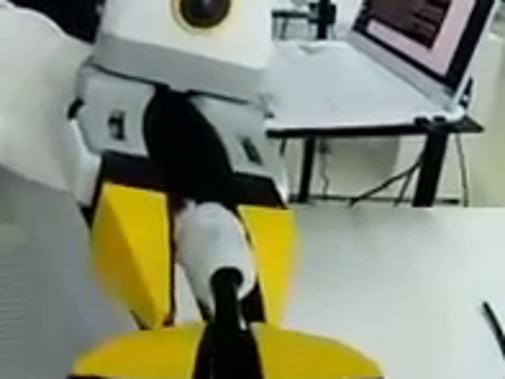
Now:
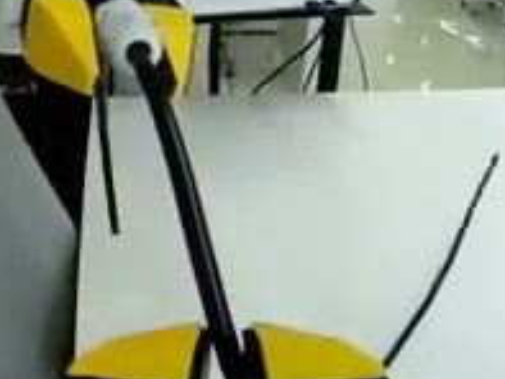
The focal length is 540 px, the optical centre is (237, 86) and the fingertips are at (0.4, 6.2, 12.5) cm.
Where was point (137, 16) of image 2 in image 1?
[227, 231]
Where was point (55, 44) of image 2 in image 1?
[120, 261]
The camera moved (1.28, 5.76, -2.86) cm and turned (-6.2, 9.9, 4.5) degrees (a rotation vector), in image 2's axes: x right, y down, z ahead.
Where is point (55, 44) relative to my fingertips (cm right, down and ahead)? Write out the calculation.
Match in image 1: (120, 261)
Lens distortion: large, but it mostly cancels out here
With the camera's turn undone = (120, 261) rotated by (6.2, -9.9, -4.5) degrees = (35, 218)
Shift in y = 218 - 44 = 174 px
Pixels from centre = 218 - 86 = 132 px
Depth = (focal length * move down - pixels from centre * move ahead) / shift = (540 * 5.76 - 132 * (-2.86)) / 174 = (3110.4 - (-377.52)) / 174 = 3487.92 / 174 = 20.0 cm
Right of the camera ≈ -7.1 cm
Down from the camera ≈ -1.6 cm
From the fingertips = (right, down, depth) - fingertips = (-7.1, -1.6, 20.0) - (0.4, 6.2, 12.5) = (-7.5, -7.8, 7.5) cm
Between the fingers? no
